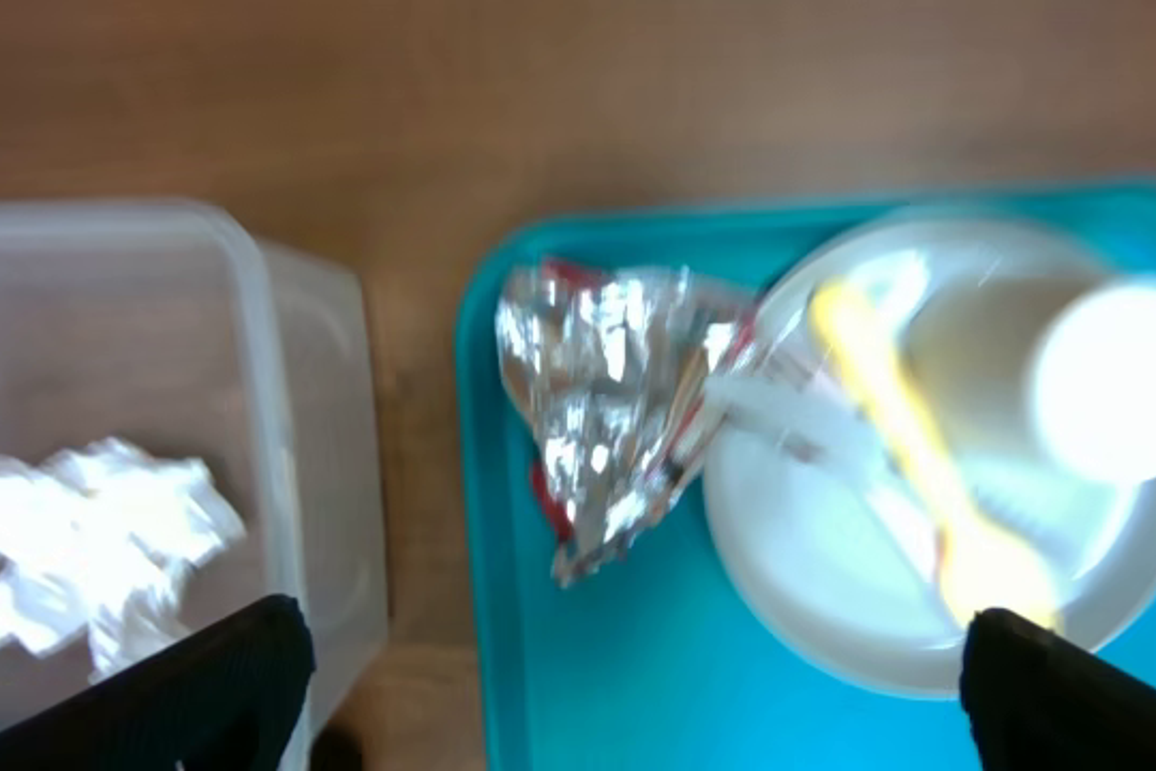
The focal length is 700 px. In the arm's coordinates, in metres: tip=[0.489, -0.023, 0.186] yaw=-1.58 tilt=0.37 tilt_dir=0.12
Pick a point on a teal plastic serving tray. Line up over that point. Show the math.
Teal plastic serving tray: pixel (643, 677)
Going straight down, the gripper lands at: (657, 442)
Gap right in the picture ≈ -0.006 m
Gap up in the picture ≈ -0.108 m
Picture right, in the arm's axes = (cos(yaw), sin(yaw)) = (cos(-1.58), sin(-1.58)) = (-0.009, -1.000)
Picture up, in the arm's axes = (-sin(yaw), cos(yaw)) = (1.000, -0.009)
Move = gap right * picture right + gap up * picture up = -0.006 * (-0.009, -1.000) + (-0.108) * (1.000, -0.009) = (-0.108, 0.007) m
Target = tip + move = (0.489, -0.023) + (-0.108, 0.007) = (0.381, -0.016) m
Distance to move = sqrt((-0.108)^2 + 0.007^2) = 0.108 m
Already lined up (within 0.02 m)? 0.108 >= 0.02, so no
